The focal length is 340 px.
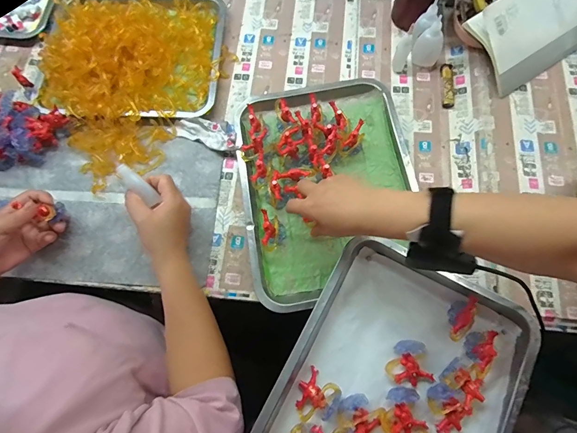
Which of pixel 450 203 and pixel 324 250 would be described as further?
pixel 324 250

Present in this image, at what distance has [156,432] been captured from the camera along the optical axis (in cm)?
34.1

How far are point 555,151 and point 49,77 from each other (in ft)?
2.69

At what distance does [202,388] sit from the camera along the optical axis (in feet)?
1.32

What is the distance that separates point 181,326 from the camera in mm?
430

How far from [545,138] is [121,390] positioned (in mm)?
669

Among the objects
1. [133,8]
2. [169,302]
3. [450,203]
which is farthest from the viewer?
[133,8]

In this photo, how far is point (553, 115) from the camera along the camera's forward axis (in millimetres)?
519

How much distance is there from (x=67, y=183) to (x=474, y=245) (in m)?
0.59

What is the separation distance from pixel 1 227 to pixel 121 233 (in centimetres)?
14.0

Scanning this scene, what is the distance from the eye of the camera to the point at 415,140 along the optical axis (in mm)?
543

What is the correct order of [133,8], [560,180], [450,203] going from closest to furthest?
[450,203], [560,180], [133,8]

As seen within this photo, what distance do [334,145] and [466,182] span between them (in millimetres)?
215

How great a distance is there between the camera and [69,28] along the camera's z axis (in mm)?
534

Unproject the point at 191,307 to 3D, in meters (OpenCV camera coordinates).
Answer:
(-0.125, 0.117, 0.444)

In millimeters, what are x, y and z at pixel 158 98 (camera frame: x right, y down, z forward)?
(-219, -200, 570)

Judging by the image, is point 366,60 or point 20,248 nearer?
point 20,248

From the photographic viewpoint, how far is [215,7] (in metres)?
0.62

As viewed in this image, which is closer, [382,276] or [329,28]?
[382,276]

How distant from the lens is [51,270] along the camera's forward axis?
51.6 cm

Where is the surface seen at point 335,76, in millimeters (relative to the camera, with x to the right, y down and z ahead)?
(84, -249, 586)

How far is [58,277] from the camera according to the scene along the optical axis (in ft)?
1.69

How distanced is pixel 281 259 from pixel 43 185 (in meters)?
0.40
